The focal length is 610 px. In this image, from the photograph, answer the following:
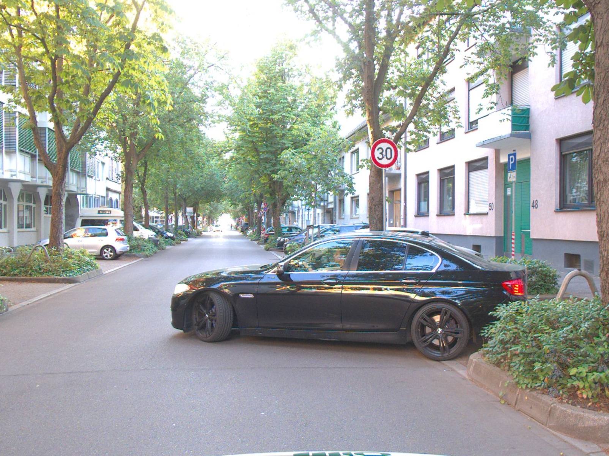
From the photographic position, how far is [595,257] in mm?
15452

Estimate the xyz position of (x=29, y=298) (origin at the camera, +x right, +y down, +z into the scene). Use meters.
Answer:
(-6.01, 1.47, 13.47)

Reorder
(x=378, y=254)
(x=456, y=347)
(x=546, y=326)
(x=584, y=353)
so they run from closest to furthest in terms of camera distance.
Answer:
(x=584, y=353) → (x=546, y=326) → (x=456, y=347) → (x=378, y=254)

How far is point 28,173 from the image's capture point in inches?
1168

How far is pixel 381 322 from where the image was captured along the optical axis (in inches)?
292

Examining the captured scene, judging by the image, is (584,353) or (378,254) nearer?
(584,353)

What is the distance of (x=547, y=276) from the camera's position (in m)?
12.6

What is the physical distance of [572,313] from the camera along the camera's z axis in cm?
569

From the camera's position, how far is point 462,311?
281 inches

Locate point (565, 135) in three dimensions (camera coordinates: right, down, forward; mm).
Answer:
(7068, -2392, 16582)

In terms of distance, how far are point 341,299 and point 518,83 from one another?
15.8 m

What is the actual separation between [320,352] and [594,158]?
1138 cm

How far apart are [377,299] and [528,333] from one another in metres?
1.99

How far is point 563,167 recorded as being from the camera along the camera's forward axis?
55.9 feet

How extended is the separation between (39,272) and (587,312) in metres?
15.2

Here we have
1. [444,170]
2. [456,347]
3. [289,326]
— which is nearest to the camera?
[456,347]

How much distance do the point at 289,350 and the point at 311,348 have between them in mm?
324

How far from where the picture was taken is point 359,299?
24.5ft

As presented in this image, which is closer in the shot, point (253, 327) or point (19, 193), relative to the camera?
point (253, 327)

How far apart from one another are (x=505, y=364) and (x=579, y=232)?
11384mm

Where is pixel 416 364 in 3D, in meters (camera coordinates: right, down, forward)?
(1.28, 1.49, 7.01)

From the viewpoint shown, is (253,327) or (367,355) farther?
(253,327)

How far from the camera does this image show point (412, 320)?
24.3 ft
